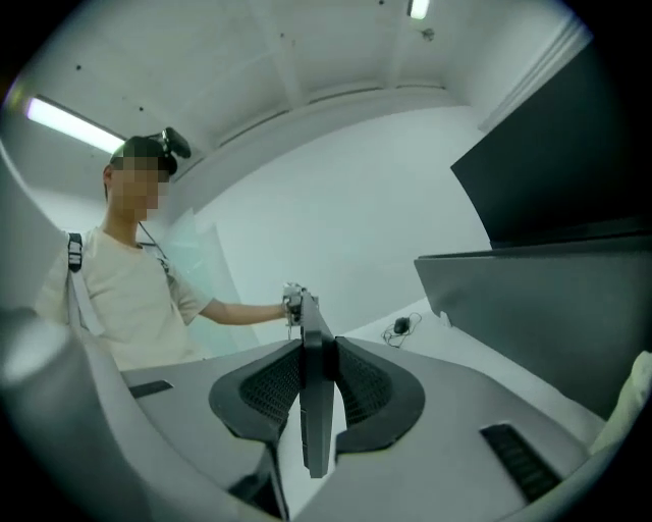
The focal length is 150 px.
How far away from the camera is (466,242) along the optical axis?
50.45 inches

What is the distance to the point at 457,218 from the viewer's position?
4.246 feet

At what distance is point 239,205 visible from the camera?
1534 mm

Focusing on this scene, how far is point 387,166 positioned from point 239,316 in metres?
1.766

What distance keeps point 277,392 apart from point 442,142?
2.449m

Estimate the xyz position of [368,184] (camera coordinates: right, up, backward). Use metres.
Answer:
(0.429, 0.758, -1.400)

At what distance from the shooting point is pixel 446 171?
1314 mm

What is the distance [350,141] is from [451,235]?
1460mm

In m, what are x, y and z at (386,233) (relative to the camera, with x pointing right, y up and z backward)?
(0.575, 0.251, -1.368)

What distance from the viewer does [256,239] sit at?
1492mm

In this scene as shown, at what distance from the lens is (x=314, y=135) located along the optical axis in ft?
5.356

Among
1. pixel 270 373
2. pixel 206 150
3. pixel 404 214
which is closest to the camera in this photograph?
pixel 270 373

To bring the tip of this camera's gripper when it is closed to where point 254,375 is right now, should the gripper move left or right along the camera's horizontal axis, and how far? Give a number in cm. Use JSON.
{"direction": "left", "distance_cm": 2.3}

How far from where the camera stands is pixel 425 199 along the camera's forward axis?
4.385 feet

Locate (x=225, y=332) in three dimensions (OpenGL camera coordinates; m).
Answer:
(-1.104, -0.802, -1.461)

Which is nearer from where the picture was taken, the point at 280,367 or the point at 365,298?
the point at 280,367

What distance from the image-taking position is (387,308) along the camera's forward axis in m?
1.344

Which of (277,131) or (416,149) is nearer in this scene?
(416,149)

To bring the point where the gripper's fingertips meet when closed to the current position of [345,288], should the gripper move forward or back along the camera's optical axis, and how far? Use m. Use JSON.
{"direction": "forward", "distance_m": 1.283}

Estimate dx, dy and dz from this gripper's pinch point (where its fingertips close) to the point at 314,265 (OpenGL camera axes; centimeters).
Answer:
(-9.0, 1.0, -131.8)

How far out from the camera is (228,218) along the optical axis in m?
1.542

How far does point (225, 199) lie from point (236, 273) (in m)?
0.892

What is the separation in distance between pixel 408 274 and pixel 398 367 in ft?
4.861

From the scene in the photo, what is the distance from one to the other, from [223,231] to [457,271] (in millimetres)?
1941

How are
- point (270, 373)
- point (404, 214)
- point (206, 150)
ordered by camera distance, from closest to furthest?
point (270, 373) < point (404, 214) < point (206, 150)

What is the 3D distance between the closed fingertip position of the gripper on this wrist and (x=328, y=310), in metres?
1.359
